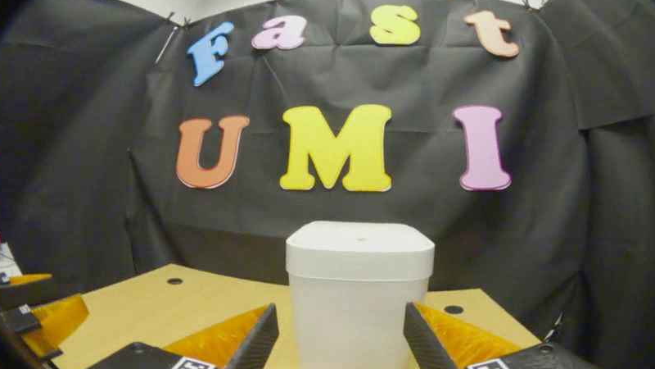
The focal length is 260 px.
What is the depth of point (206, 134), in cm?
86.1
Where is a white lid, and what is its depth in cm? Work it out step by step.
Position in the image: (369, 252)
Edge pixels: (285, 249), (433, 254)
Apparent size = √((433 − 285)² + (254 − 249)²) = 148 px
Physical size ≈ 18.4 cm
Depth = focal length × physical size / apparent size = 260 × 18.4 / 148 = 32.3 cm
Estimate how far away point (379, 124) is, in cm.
78.5
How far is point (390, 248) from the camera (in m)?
0.31
